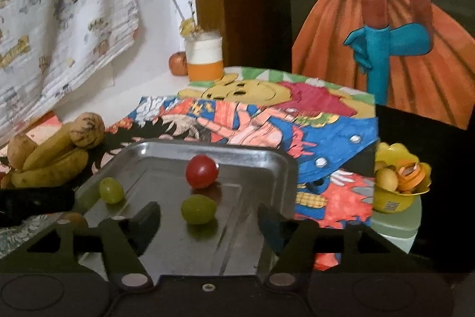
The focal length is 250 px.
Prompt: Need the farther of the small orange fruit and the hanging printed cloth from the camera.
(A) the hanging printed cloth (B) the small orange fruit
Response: B

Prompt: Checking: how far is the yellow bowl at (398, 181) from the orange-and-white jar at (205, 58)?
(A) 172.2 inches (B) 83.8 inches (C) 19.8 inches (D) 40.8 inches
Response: C

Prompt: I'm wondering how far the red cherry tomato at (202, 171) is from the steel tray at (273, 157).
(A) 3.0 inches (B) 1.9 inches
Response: A

